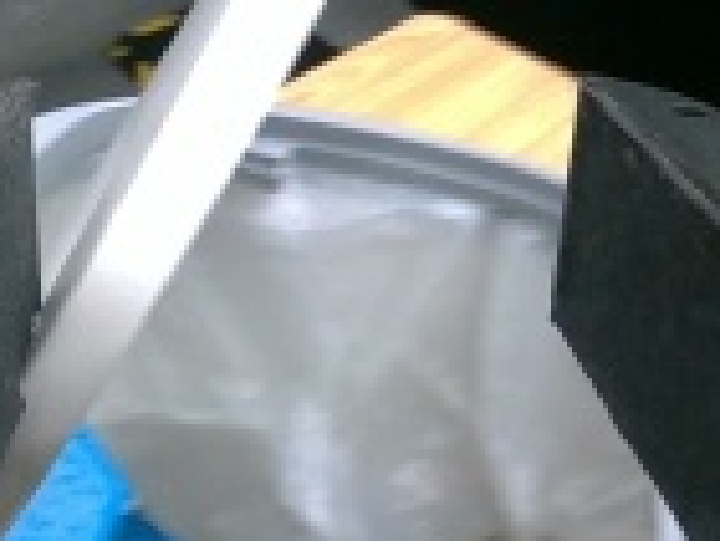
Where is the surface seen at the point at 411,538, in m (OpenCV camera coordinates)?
(0.013, 0.072, 0.309)

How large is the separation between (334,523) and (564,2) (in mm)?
1154

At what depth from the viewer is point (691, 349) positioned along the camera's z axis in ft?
0.300

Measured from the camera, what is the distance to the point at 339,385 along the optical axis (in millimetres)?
302

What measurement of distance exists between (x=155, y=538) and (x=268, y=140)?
0.347 ft

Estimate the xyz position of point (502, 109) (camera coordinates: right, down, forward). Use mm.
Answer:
(93, -108, 750)

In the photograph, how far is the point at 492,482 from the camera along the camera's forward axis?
0.980 feet

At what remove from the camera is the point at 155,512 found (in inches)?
12.46

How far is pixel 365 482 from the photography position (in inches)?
12.15

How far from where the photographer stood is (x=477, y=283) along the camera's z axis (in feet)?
0.915

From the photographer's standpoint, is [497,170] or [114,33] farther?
[114,33]

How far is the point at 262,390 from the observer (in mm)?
309

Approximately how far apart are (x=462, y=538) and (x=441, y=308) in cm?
6.7

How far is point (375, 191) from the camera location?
0.902ft

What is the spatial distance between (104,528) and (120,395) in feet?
0.170

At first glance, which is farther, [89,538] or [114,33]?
[114,33]
